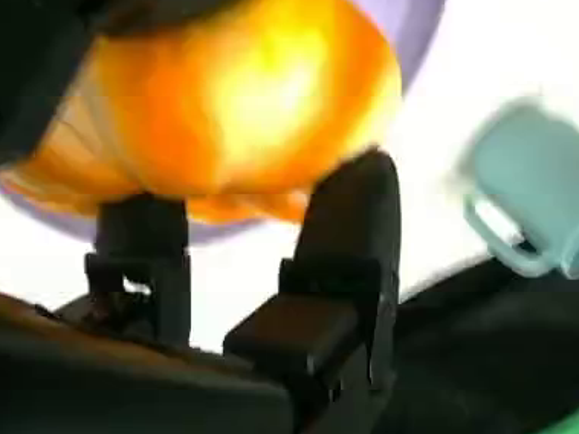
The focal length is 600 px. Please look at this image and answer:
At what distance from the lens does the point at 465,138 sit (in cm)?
39.6

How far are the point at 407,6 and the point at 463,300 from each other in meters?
0.677

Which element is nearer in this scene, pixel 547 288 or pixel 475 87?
pixel 475 87

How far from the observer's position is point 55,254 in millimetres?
260

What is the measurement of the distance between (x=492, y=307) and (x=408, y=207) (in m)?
0.525

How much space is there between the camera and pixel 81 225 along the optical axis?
24.3 centimetres

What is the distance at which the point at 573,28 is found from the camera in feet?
1.262

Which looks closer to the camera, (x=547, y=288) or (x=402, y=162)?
(x=402, y=162)

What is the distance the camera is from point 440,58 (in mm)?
329

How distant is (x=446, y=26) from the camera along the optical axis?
315 mm

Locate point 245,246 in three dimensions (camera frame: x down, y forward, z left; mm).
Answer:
(17, 328, 24)

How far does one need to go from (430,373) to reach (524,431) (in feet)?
0.464

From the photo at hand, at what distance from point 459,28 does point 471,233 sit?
21.2 centimetres

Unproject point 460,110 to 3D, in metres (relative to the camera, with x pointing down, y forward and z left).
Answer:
(-0.066, 0.372, -0.106)

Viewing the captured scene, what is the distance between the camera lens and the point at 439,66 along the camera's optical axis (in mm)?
333

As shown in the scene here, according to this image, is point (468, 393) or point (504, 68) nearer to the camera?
point (504, 68)

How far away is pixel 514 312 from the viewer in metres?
0.859

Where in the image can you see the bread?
(222, 89)
